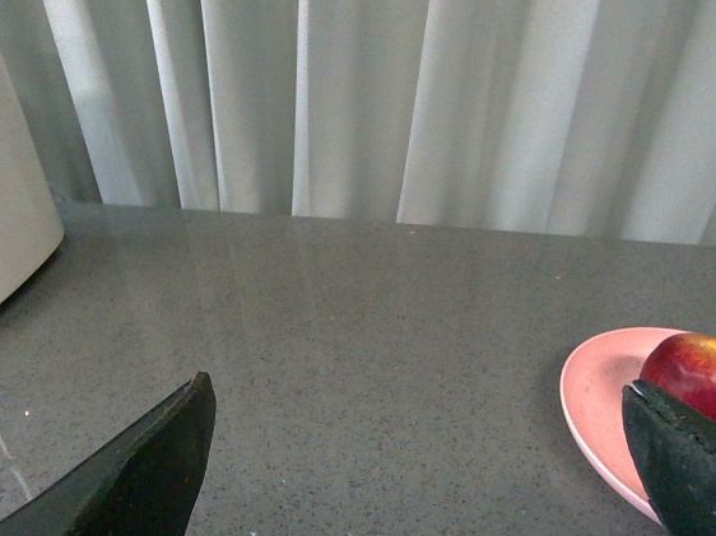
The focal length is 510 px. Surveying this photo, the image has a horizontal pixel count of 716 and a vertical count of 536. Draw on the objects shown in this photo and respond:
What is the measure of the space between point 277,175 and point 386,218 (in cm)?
17.2

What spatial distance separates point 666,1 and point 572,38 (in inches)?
4.06

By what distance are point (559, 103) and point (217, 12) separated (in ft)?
1.375

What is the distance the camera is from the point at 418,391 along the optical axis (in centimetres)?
43.6

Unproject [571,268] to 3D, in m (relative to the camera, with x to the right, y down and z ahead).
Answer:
(0.264, 0.000, 0.622)

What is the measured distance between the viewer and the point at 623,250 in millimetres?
663

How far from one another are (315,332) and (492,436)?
0.666 feet

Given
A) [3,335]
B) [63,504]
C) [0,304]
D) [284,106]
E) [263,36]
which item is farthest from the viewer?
[284,106]

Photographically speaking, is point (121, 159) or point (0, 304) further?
point (121, 159)

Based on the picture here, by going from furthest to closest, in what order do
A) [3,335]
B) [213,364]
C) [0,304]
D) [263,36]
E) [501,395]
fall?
1. [263,36]
2. [0,304]
3. [3,335]
4. [213,364]
5. [501,395]

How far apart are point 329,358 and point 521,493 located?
0.205 m

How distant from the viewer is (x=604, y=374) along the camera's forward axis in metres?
0.441

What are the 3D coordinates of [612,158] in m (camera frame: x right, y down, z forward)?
(0.326, -0.141, 0.649)

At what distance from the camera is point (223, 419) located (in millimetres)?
412

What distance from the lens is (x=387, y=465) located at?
36.9 centimetres

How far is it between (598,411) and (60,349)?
0.496 m

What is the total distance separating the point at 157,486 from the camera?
7.8 centimetres

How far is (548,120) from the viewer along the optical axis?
62.5 cm

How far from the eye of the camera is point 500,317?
1.742ft

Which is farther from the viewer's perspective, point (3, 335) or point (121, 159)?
point (121, 159)

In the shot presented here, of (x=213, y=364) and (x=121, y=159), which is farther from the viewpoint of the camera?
(x=121, y=159)

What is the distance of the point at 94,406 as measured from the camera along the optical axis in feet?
1.402

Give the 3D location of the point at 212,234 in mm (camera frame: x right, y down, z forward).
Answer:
(-203, -46, 714)
